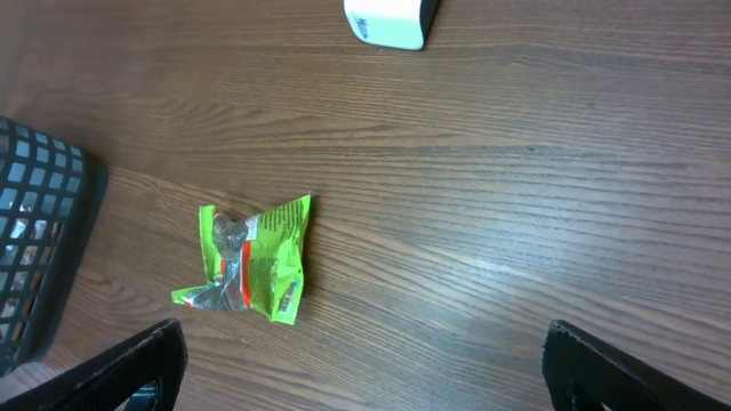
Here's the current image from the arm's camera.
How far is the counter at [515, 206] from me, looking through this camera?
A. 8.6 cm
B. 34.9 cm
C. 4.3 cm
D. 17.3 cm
B. 34.9 cm
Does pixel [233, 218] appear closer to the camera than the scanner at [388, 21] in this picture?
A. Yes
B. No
B. No
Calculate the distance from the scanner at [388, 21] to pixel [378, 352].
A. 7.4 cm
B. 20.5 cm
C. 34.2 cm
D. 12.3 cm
C. 34.2 cm
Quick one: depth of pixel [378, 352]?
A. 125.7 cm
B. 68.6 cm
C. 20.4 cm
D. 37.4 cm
D. 37.4 cm
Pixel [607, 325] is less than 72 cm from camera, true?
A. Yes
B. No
A. Yes
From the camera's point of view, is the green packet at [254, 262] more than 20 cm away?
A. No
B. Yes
B. Yes
